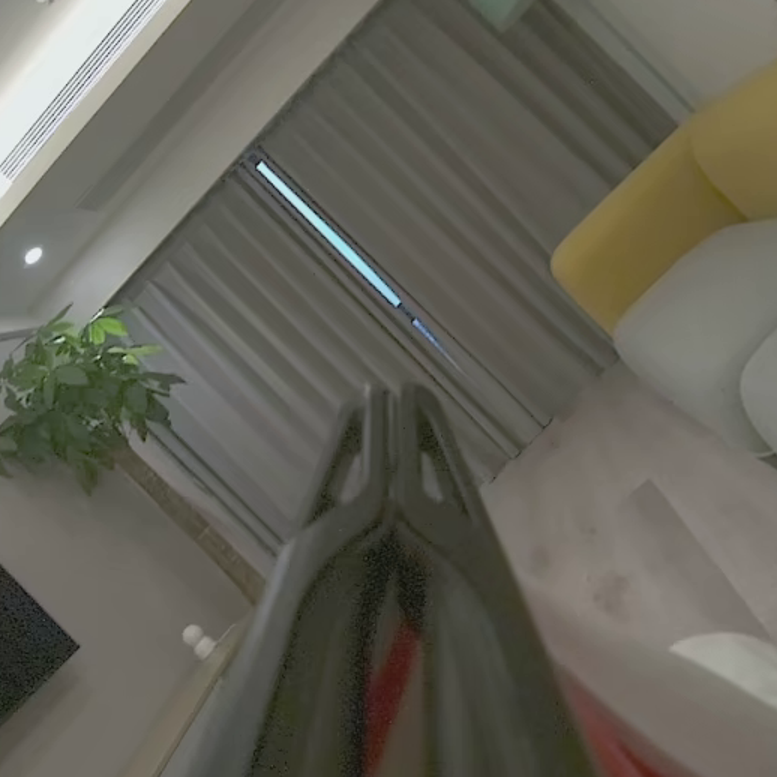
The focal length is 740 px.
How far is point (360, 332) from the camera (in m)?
3.652
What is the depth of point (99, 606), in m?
2.686
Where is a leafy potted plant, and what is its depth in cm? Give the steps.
Position in the image: (81, 396)
Edge pixels: (17, 347), (116, 459)
Apparent size = sqrt((116 - 17)^2 + (459 - 347)^2) = 149 px
Real size: about 62.2 cm
Depth = focal length * real size / apparent size = 740 * 62.2 / 149 = 308.9 cm
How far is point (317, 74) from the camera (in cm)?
354.1
